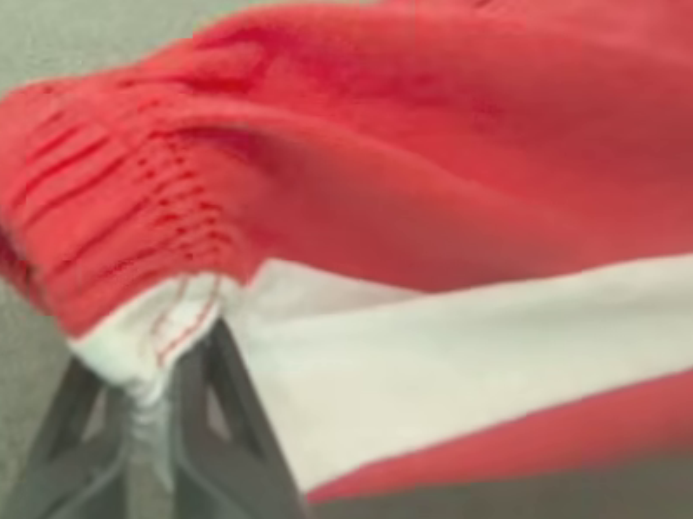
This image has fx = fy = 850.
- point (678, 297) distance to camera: 13.2 centimeters.
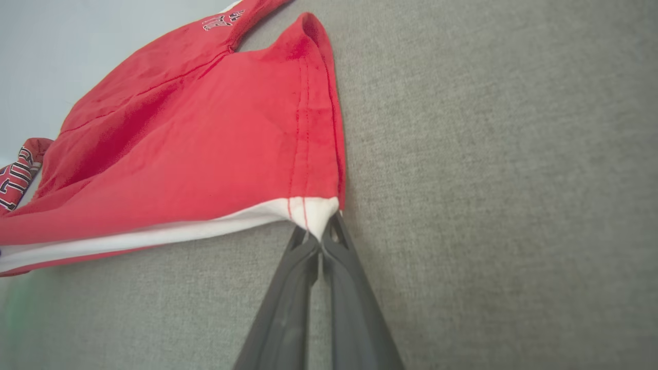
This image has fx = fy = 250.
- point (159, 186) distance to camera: 15.4 centimeters.
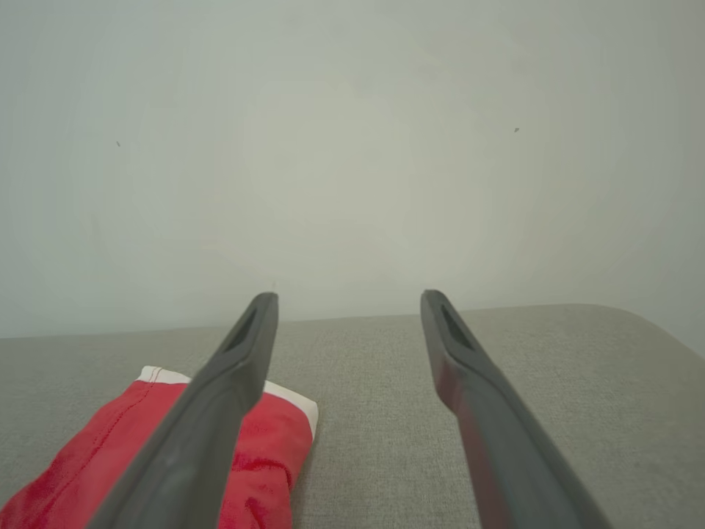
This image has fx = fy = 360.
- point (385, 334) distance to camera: 40.4 centimeters.
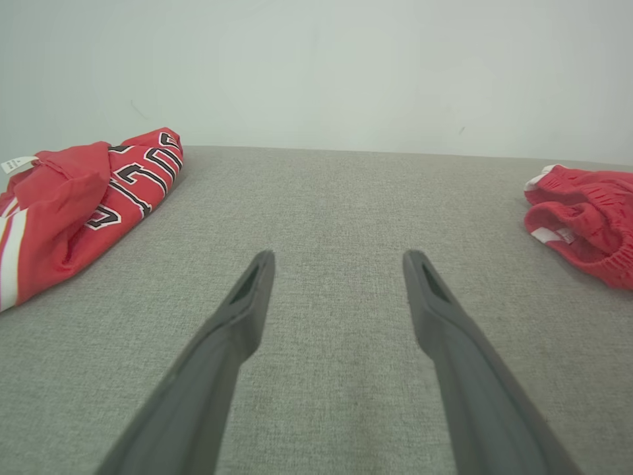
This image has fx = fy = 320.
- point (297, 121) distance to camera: 58.7 centimeters.
